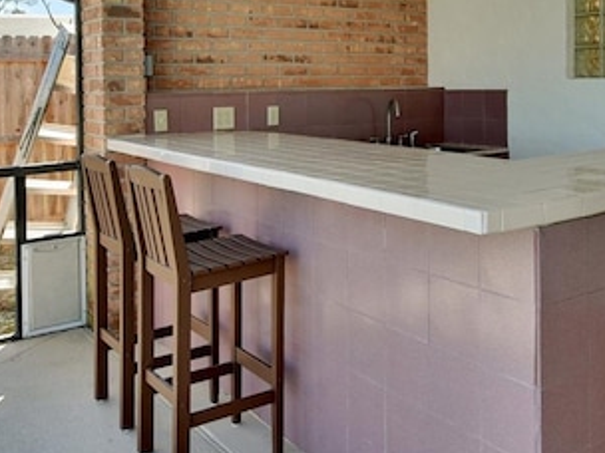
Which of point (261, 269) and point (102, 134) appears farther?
point (102, 134)

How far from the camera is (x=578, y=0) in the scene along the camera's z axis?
3.99 m

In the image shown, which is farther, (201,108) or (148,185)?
(201,108)

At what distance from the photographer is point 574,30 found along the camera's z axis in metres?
4.03

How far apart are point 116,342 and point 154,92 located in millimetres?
1461

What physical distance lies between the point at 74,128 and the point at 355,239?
236 cm

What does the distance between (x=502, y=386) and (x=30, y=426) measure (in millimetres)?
2027

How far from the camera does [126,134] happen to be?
3.87 metres

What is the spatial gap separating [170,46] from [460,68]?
191 centimetres

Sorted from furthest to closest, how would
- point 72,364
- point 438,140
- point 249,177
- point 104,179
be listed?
point 438,140 → point 72,364 → point 104,179 → point 249,177

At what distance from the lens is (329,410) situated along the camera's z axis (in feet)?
8.41

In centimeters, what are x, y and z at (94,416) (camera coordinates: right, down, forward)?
(-82, 75, 315)

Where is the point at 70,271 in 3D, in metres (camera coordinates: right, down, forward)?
(-1.25, 0.23, 4.22)

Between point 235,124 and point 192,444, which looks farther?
point 235,124

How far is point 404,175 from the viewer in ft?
6.92

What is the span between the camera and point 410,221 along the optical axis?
2102mm

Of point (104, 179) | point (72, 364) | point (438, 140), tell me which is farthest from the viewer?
point (438, 140)

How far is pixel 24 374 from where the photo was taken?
364 centimetres

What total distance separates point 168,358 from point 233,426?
0.36 meters

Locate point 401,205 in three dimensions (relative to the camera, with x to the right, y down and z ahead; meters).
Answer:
(0.24, -0.05, 1.77)

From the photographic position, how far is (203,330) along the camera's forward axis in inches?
124

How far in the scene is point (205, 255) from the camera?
2610 millimetres

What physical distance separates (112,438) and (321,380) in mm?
892
